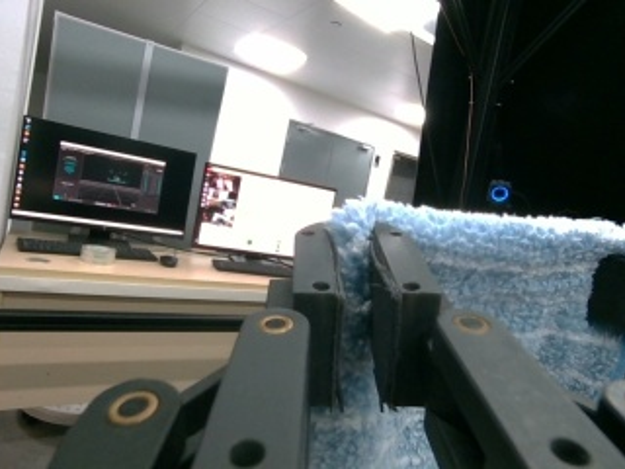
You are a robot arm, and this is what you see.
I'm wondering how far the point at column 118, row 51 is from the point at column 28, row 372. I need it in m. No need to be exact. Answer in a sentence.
The straight-line distance between the point at column 28, row 372 and the point at column 118, row 51 is 1.26 m.

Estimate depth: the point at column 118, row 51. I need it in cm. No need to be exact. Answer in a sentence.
From the lens, the point at column 118, row 51 is about 171 cm away.

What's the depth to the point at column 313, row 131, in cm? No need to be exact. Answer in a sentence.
The depth of the point at column 313, row 131 is 514 cm.

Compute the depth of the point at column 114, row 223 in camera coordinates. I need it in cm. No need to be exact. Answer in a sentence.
From where the picture was taken, the point at column 114, row 223 is about 160 cm away.

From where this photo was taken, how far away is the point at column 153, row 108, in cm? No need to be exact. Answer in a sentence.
The point at column 153, row 108 is at a depth of 181 cm.

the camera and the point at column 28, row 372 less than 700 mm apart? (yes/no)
no

